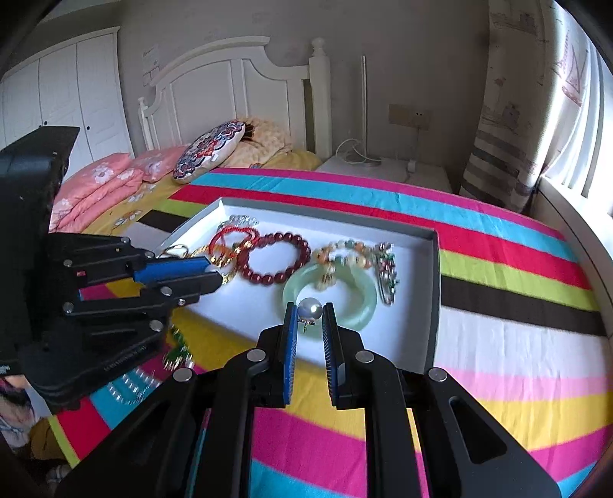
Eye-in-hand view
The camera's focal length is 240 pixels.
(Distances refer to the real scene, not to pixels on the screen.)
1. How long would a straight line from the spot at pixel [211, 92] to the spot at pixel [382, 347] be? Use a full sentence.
The vector from the spot at pixel [211, 92] to the spot at pixel [382, 347] has a length of 1.442 m.
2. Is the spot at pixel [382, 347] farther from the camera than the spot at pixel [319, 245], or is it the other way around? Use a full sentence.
Of the spot at pixel [382, 347] and the spot at pixel [319, 245], the one with the larger depth is the spot at pixel [319, 245].
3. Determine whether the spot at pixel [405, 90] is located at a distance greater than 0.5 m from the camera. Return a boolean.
True
